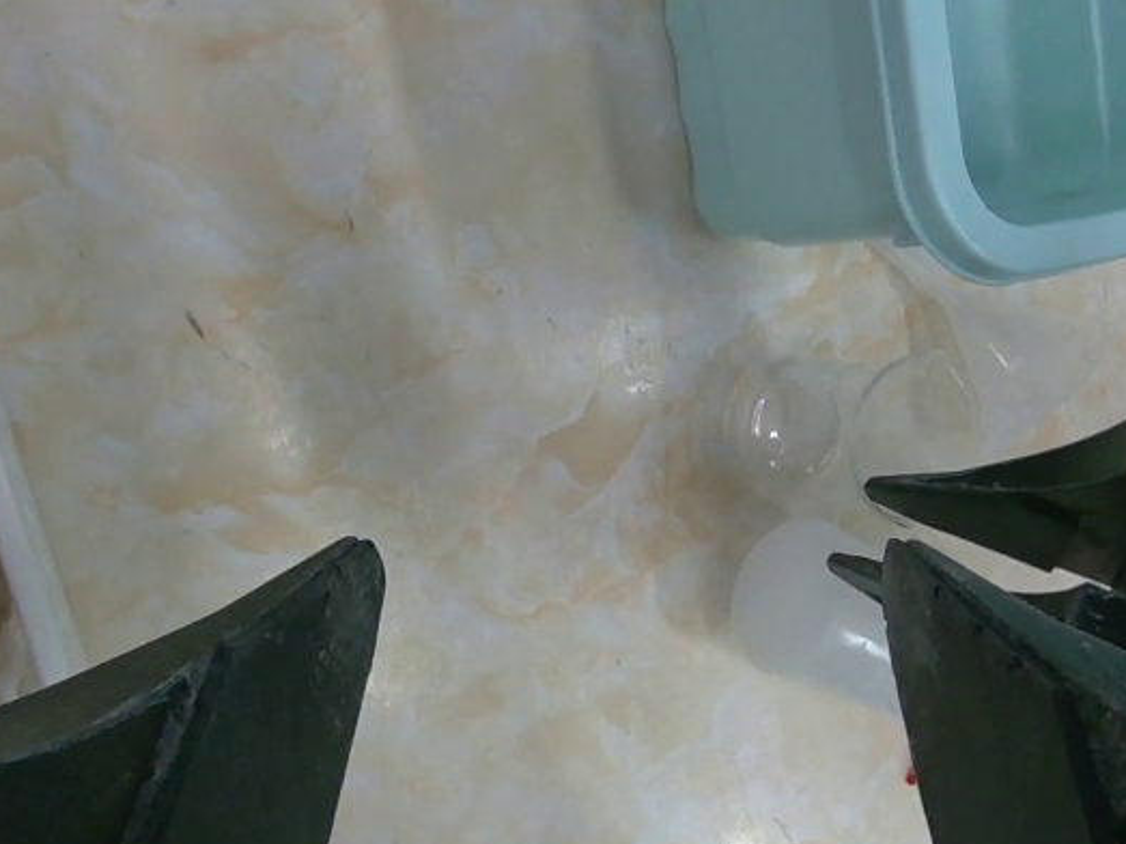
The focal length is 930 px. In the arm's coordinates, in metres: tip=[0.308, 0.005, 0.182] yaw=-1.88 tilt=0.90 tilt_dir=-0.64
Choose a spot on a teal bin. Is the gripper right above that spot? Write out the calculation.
Teal bin: pixel (1028, 100)
Where the gripper would land: (431, 484)
Offset right in the image ~ 0.253 m
Offset up in the image ~ 0.158 m
Image right, in the arm's axes = (cos(yaw), sin(yaw)) = (cos(-1.88), sin(-1.88)) = (-0.304, -0.953)
Image up, in the arm's axes = (-sin(yaw), cos(yaw)) = (0.953, -0.304)
Move = offset right * image right + offset up * image up = 0.253 * (-0.304, -0.953) + 0.158 * (0.953, -0.304) = (0.074, -0.289) m
Goal = tip + move = (0.308, 0.005) + (0.074, -0.289) = (0.382, -0.284) m
Distance to move = sqrt(0.074**2 + (-0.289)**2) = 0.298 m
Lined up (within 0.02 m)? 0.298 >= 0.02, so no
